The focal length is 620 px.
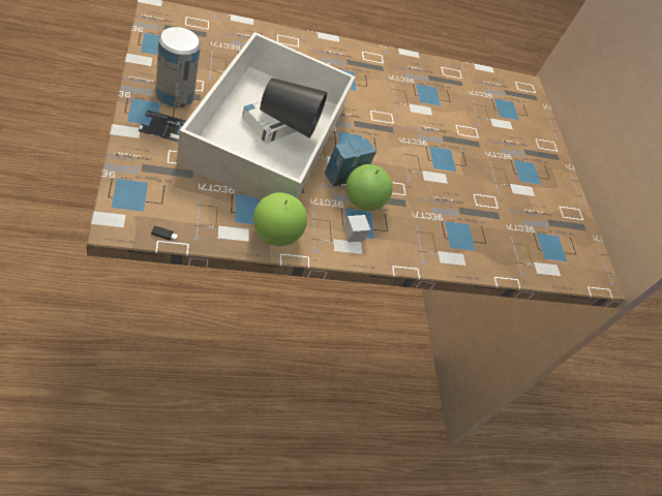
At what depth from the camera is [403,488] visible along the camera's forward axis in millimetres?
1575

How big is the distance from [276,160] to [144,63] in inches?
12.13

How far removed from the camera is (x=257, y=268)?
94.0 cm

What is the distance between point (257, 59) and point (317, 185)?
0.968 ft

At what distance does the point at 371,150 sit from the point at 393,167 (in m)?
0.106

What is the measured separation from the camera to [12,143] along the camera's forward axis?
6.124 feet

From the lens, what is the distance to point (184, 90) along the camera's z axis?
1035 millimetres

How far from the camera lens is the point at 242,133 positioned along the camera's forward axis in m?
1.070

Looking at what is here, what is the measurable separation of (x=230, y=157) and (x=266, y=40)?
0.986 feet

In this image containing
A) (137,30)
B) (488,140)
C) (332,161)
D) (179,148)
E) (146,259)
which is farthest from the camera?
(488,140)

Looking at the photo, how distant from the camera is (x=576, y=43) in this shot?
131.2 cm

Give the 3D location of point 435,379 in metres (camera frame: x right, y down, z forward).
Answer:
(0.303, 0.381, 1.785)

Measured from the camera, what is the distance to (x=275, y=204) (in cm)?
90.5

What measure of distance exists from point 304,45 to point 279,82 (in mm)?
270

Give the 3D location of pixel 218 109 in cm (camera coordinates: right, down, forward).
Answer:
(-19.7, -24.5, 108.7)

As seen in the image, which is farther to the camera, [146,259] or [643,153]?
[643,153]

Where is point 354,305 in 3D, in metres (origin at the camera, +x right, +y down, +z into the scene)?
(0.070, 0.173, 1.859)

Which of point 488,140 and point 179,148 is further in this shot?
point 488,140

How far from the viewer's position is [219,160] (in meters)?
0.959

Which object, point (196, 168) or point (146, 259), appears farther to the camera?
point (196, 168)

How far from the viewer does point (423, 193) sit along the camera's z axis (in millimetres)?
1109

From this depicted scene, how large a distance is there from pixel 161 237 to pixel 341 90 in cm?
46.0

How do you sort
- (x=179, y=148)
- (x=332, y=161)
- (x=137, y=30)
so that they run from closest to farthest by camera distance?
(x=179, y=148)
(x=332, y=161)
(x=137, y=30)
